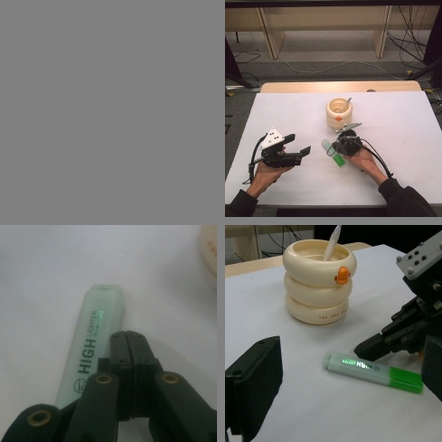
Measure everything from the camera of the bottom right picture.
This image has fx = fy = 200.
The green highlighter at (372, 372): how long? Measure in centimetres. Leave out the unit. 12.2
Looking at this photo, what's the depth of the cream ringed pen cup at (320, 281)? Measure in centimetres. Leave out the unit. 24.6
Planning a pinch grasp on the green highlighter at (372, 372): how wide is it? Measure in centimetres. Leave out the unit. 2.3
